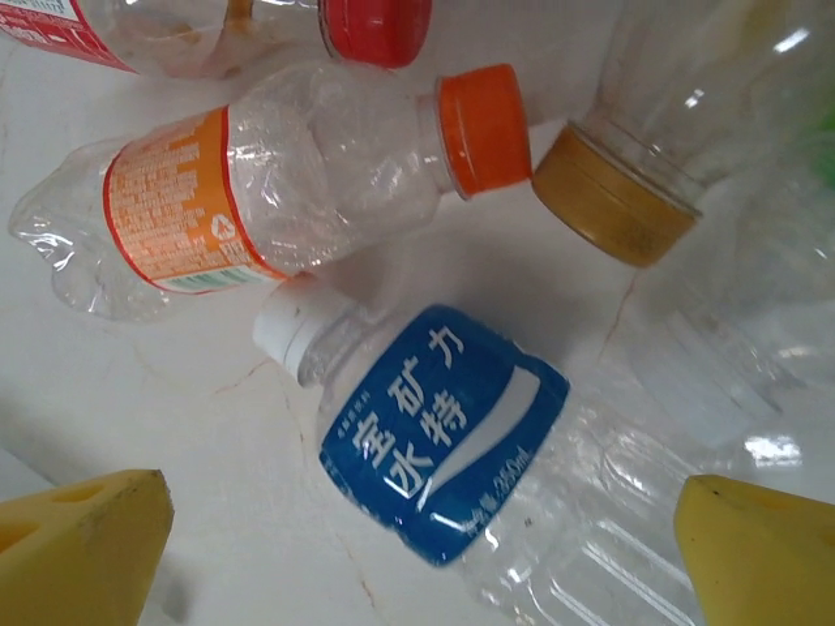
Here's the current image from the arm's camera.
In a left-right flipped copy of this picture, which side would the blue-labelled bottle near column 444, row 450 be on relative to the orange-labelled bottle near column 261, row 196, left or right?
left
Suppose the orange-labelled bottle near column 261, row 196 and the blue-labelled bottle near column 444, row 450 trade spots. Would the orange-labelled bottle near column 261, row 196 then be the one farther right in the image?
yes
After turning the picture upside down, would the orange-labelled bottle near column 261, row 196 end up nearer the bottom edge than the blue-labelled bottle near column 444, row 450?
yes
